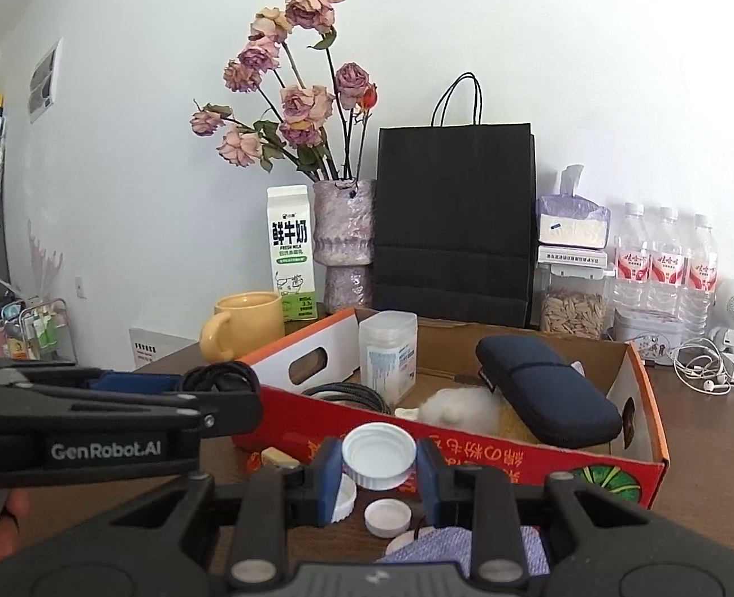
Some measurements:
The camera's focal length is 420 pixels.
**Question:** Depth of the spot at pixel (257, 132) from the viewer (centimetres)? Reply in plain English.
**Answer:** 66.4 cm.

**Question:** How far is the spot at pixel (55, 281) from the spot at pixel (257, 132) (centimetres)? Reply in plain English.
**Answer:** Estimated: 154.8 cm.

**Question:** Say which is more distant from the camera: the spot at pixel (469, 147) or the spot at pixel (339, 327). Reply in plain English.
**Answer:** That would be the spot at pixel (469, 147).

**Question:** What distance separates the spot at pixel (94, 307) from the camera (centimetres)? Reply in plain English.
**Answer:** Maybe 139.6 cm.

